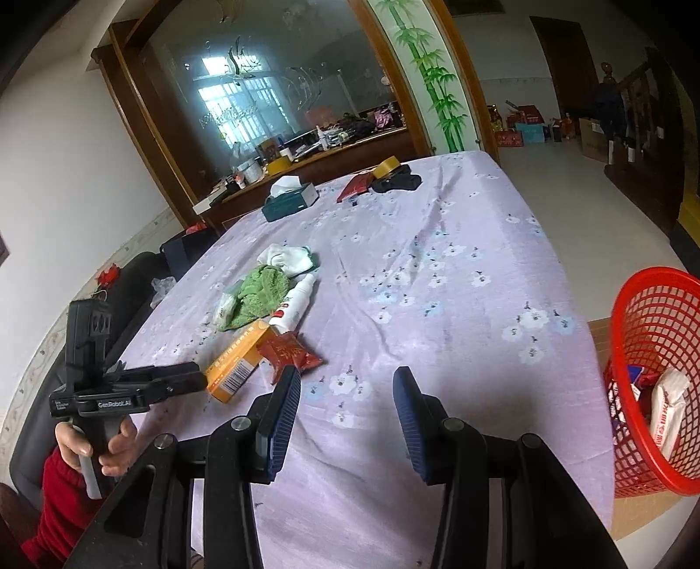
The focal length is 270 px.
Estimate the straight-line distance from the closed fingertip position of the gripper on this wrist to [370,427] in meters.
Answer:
0.084

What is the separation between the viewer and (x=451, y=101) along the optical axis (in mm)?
755

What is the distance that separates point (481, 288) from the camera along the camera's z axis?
0.798 feet

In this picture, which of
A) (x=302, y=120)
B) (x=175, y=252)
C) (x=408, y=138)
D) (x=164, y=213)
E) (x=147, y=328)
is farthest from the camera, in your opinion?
(x=164, y=213)

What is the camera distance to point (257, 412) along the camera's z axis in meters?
0.087

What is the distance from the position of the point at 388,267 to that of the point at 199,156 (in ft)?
5.168

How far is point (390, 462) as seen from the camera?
0.159 meters

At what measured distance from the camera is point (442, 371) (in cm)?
19.7

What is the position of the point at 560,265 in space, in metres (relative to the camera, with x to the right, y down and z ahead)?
(0.228, -0.040, 0.216)

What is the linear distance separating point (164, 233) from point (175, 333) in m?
1.530

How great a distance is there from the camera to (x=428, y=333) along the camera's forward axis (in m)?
0.233

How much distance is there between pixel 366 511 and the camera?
13.5 cm

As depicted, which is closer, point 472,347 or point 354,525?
point 354,525

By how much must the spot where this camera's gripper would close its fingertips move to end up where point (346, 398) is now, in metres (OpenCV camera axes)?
(0.000, 0.044, 0.088)

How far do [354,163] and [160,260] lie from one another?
1205mm

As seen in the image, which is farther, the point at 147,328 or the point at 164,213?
the point at 164,213

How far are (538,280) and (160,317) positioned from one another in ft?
2.529

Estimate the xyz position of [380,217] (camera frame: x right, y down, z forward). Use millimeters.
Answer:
(63, -153, 465)

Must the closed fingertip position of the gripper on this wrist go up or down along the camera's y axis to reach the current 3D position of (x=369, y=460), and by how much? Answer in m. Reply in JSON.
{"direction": "down", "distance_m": 0.074}

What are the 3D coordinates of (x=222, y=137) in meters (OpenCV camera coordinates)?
(-0.678, -0.919, 1.172)

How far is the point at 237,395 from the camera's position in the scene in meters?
0.271

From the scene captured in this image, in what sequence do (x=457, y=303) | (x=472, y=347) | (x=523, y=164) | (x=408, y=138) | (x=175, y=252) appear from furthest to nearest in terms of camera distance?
(x=523, y=164), (x=175, y=252), (x=408, y=138), (x=457, y=303), (x=472, y=347)

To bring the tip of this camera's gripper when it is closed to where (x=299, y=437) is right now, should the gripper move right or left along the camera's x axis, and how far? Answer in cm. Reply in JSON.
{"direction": "left", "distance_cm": 4.0}

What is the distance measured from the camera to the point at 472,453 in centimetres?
6.3

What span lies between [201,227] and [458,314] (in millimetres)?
1523

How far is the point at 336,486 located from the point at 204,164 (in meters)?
1.732

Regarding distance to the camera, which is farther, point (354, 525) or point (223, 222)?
point (223, 222)
